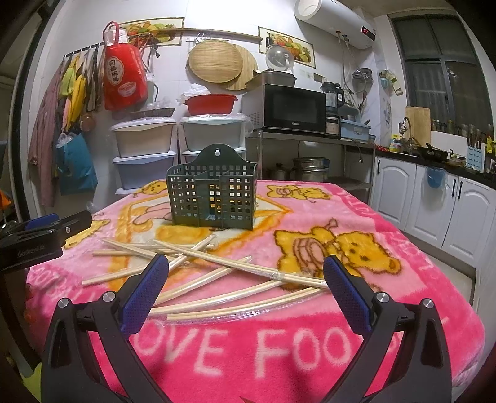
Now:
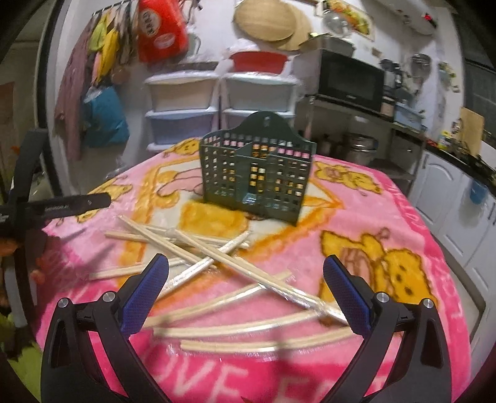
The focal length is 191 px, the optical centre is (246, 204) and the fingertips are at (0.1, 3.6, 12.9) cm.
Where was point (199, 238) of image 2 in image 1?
[173, 245]
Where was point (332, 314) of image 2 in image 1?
[292, 279]
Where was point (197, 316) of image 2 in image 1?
[179, 295]
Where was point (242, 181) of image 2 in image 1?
[203, 201]
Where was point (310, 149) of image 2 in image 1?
[253, 167]
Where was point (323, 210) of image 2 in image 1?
[274, 217]
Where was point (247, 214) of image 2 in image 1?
[211, 228]
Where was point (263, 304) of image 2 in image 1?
[232, 281]
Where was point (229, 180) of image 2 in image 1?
[192, 201]
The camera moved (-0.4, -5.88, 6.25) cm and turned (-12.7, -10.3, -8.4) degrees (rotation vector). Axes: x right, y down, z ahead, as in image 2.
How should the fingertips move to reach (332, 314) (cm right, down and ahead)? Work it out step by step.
Same point in image 1: (292, 279)
Lens distortion: too large to triangulate
Depth: about 15.5 cm
Right of the camera: about 8.8 cm
Down from the camera: about 11.3 cm
Offset = (right, down, depth) - fingertips = (8.8, 11.3, 15.5) - (0.1, 3.6, 12.9) = (8.7, 7.7, 2.6) cm
Between the fingers? no
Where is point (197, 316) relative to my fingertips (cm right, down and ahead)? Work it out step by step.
Same point in image 1: (179, 295)
Lens distortion: large, but it has little effect on this depth
Corrected for the turn = (179, 295) rotated by (12.7, 10.3, 8.4) degrees = (211, 237)
Shift in y = 237 - 316 = -79 px
Pixels from centre = 237 - 204 = 33 px
Depth = (focal length * move down - pixels from centre * move ahead) / shift = (191 * (-5.88) - 33 * 6.25) / (-79) = (-1123.08 - 206.25) / (-79) = -1329.33 / (-79) = 16.8 cm
Right of the camera: about -5.0 cm
Down from the camera: about 11.6 cm
Offset = (right, down, depth) - fingertips = (-5.0, 11.6, 16.8) - (0.1, 3.6, 12.9) = (-5.1, 8.0, 3.9) cm
Between the fingers? no
